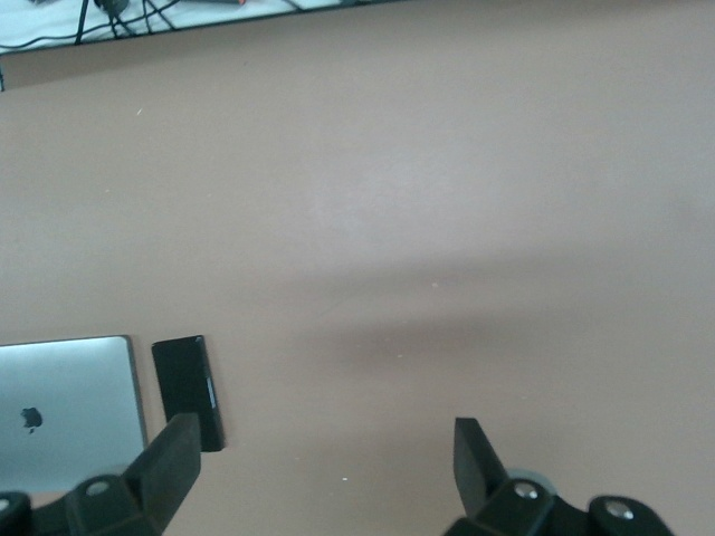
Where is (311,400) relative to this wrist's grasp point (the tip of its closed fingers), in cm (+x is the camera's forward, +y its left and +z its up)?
(40.0, 5.3, -11.1)

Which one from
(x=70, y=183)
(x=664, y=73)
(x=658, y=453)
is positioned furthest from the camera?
(x=70, y=183)

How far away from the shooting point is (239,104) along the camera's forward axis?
53.7 cm

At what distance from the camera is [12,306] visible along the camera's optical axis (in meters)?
0.59

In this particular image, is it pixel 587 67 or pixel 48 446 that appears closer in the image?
pixel 587 67

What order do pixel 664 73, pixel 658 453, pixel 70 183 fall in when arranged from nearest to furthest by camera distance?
pixel 664 73
pixel 658 453
pixel 70 183

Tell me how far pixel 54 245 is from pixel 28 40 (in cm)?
26.2

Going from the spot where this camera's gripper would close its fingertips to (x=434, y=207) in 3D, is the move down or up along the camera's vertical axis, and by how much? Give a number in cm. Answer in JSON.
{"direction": "up", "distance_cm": 13.6}

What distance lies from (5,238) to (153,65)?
0.31 meters

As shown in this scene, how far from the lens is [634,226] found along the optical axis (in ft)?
1.67

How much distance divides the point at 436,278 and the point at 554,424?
23.7cm

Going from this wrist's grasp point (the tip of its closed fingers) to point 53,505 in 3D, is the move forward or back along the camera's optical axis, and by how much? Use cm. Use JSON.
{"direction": "back", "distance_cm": 5.6}

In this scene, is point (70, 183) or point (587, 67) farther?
point (70, 183)

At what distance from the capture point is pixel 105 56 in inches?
21.52

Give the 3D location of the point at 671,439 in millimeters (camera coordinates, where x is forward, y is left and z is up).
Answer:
(526, -383, -209)

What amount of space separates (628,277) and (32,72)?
794 mm

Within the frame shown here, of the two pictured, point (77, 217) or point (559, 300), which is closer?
point (559, 300)

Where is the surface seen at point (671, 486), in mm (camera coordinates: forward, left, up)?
(531, -386, -269)

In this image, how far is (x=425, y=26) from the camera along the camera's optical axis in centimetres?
50.8

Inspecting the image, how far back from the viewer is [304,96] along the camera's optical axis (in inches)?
20.83

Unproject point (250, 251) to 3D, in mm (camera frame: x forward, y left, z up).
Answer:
(553, 140, 23)

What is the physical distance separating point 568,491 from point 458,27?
58.8 centimetres

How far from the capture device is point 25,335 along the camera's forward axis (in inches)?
23.36

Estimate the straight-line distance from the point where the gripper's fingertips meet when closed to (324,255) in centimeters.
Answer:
39.1

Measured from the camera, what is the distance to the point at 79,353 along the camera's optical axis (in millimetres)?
578

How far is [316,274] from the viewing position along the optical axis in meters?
0.55

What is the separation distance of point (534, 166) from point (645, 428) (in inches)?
13.76
